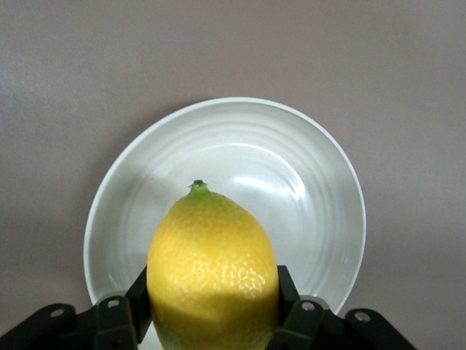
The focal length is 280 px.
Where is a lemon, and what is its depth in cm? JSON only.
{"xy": [212, 275], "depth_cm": 10.9}
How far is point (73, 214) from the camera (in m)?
0.183
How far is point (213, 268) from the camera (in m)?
0.110
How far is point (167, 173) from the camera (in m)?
0.188
